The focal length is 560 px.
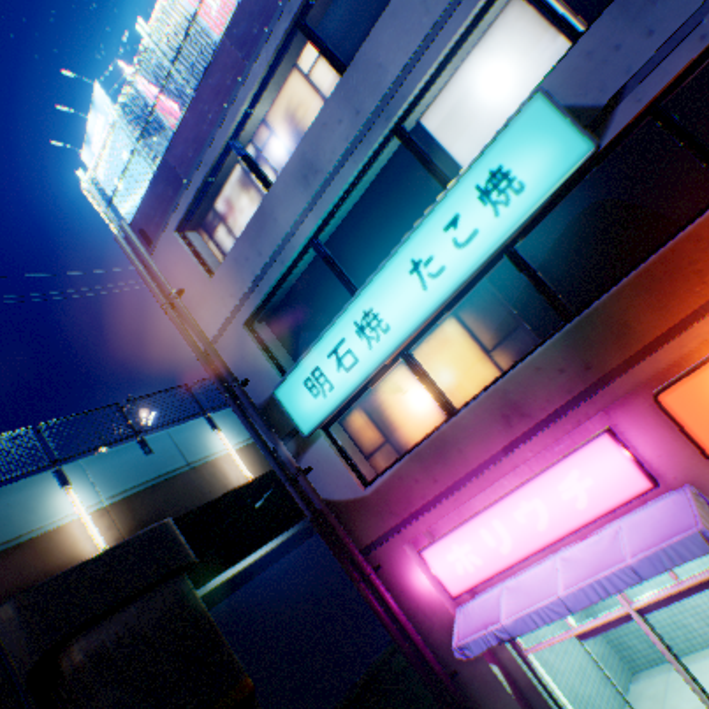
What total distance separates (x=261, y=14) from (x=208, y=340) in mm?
6861

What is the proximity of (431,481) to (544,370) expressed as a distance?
3121mm

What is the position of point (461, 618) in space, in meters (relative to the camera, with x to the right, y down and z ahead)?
(2.09, 5.20, 11.03)

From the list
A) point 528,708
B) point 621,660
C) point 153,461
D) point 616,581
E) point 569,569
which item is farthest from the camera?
point 153,461

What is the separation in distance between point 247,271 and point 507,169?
19.8 feet

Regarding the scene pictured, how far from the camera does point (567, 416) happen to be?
928cm

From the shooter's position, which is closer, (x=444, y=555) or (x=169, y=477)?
(x=444, y=555)

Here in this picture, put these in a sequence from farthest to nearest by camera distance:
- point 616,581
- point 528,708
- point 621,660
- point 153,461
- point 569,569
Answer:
point 153,461 → point 621,660 → point 528,708 → point 569,569 → point 616,581

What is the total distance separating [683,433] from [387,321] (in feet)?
16.7

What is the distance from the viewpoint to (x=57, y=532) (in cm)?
1295

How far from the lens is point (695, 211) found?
332 inches

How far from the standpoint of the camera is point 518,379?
961 cm

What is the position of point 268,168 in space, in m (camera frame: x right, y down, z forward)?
(-1.93, -4.11, 12.49)

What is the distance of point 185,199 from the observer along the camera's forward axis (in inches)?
519

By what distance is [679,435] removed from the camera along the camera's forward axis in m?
8.69

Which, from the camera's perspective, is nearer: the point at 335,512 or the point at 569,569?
the point at 569,569

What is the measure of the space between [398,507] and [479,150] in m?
6.93

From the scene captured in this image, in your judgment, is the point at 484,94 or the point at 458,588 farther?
the point at 458,588

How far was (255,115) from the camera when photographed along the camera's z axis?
12.2 meters

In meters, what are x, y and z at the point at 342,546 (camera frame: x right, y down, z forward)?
(-0.29, 4.28, 12.43)

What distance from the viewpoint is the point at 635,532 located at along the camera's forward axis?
8942 millimetres

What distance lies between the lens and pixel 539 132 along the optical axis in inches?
342

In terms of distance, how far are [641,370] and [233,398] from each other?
8.47 meters
